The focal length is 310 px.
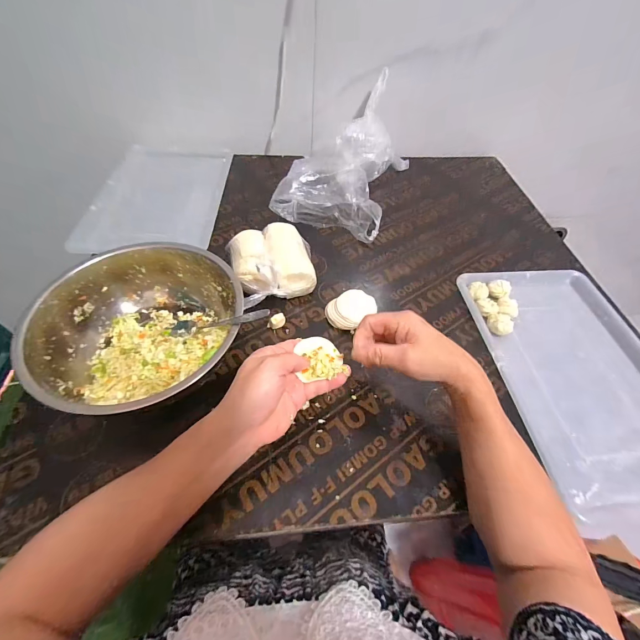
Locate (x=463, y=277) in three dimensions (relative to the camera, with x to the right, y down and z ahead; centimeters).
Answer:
(25.1, -7.5, 55.0)

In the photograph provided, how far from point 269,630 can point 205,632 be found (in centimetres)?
4.5

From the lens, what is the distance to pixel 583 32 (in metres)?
1.315

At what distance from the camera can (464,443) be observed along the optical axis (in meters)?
0.337

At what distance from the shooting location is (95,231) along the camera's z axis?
56.4 cm

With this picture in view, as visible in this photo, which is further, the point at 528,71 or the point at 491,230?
the point at 528,71

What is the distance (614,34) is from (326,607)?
6.695ft

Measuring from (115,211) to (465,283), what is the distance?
671 millimetres

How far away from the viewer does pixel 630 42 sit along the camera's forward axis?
3.966ft

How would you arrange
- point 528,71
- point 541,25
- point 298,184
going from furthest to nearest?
point 528,71
point 541,25
point 298,184

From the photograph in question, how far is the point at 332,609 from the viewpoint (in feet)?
0.790

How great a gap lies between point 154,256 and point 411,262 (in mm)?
432

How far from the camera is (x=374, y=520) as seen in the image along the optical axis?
33.9 centimetres

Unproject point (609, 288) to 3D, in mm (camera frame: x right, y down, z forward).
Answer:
(1515, -167, 1647)

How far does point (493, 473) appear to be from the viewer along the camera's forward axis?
1.032ft

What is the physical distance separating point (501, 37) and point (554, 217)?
3.110ft

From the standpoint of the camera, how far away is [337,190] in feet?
2.018

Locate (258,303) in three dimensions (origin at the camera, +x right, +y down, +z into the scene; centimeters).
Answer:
(-9.7, -2.6, 49.7)

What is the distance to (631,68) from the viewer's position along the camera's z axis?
1252mm

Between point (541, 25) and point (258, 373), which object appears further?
point (541, 25)

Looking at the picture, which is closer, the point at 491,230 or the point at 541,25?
the point at 491,230

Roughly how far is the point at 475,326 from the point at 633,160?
1.592 m

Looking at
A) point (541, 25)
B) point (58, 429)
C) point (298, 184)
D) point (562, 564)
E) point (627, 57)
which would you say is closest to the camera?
point (562, 564)
